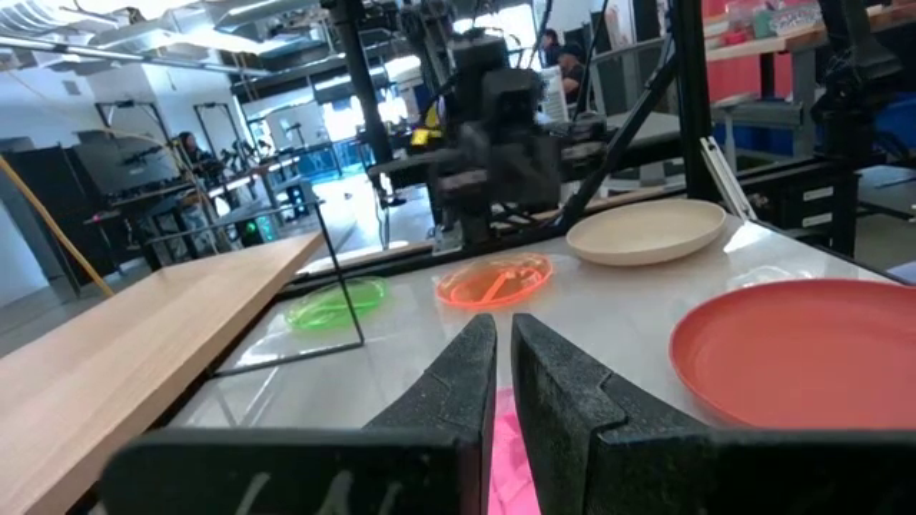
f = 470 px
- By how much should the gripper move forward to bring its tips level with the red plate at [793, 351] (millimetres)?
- 212 millimetres
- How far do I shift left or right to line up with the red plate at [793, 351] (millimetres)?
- Right by 244 millimetres
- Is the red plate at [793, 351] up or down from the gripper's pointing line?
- Down
